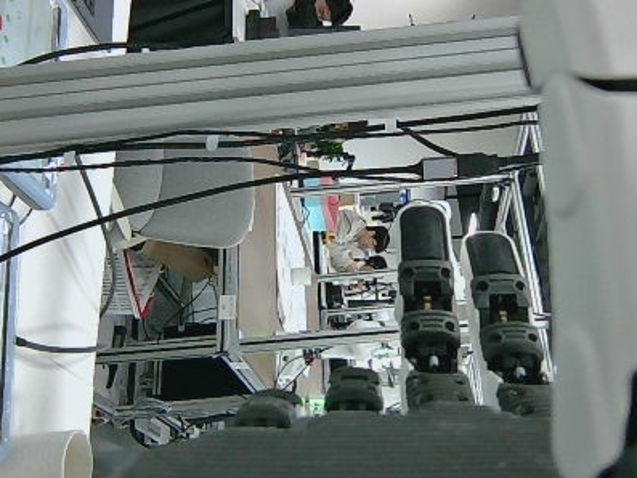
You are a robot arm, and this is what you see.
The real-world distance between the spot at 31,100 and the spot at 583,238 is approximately 51 centimeters.
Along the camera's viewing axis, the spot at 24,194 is 85 centimeters out.
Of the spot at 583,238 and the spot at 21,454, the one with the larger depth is the spot at 21,454.
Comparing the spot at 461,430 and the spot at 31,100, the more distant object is the spot at 31,100.
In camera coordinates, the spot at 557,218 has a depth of 11 centimeters.
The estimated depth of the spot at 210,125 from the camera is 53 centimeters.
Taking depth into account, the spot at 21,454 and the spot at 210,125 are 54 centimeters apart.
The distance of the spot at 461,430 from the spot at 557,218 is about 5 centimeters.
